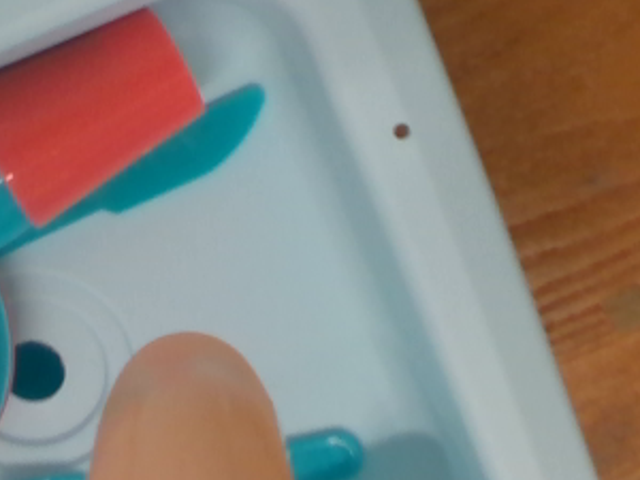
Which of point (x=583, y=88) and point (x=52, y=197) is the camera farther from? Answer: That would be point (x=583, y=88).
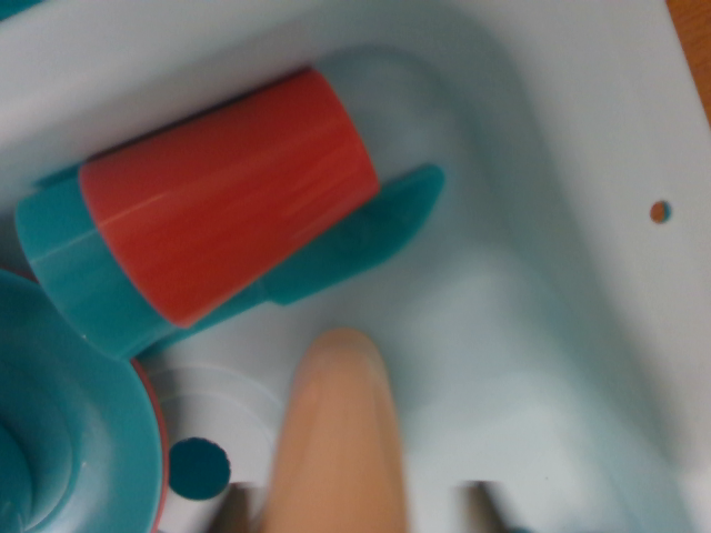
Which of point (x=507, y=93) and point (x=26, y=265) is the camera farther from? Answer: That would be point (x=26, y=265).
